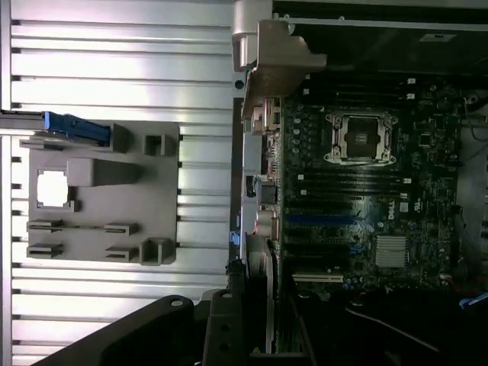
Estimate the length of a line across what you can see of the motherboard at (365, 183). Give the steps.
Real span ≈ 29.3 cm
Edge pixels: (363, 289), (367, 82)
Span in pixels = √((367 - 363)² + (289 - 82)²) = 207 px
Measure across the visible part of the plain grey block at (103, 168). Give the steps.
Real span ≈ 2.6 cm
Edge pixels: (103, 160), (103, 184)
Span in pixels = 184 - 160 = 24 px
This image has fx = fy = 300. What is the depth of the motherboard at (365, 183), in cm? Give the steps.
Distance = focal length × real span / span in pixels = 300 × 29.3 / 207 = 42.5 cm
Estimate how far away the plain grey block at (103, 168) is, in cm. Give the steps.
Distance = focal length × real span / span in pixels = 300 × 2.6 / 24 = 32.5 cm
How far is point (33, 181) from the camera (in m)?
0.44
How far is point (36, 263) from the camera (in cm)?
45.2
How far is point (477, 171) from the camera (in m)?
0.43
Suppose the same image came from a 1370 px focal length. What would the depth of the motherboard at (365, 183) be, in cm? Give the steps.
Distance = focal length × real span / span in pixels = 1370 × 29.3 / 207 = 193.9 cm
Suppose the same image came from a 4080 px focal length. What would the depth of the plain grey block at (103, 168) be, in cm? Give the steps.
Distance = focal length × real span / span in pixels = 4080 × 2.6 / 24 = 442.0 cm
